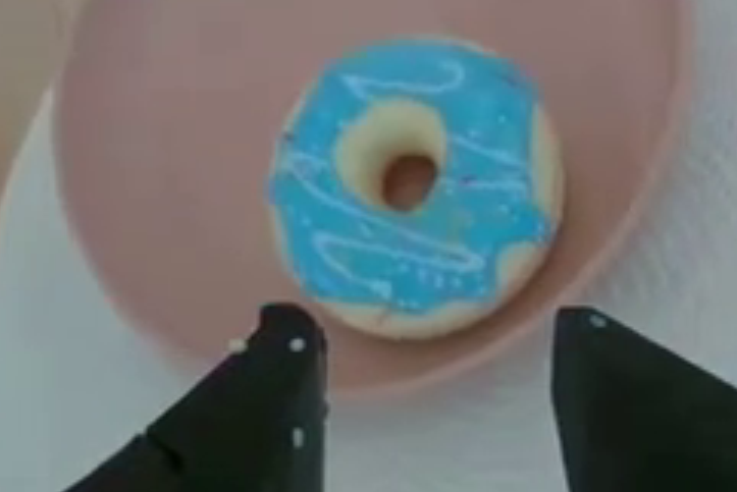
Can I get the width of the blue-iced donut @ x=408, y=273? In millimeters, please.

78

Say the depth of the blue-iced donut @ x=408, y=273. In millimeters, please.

254

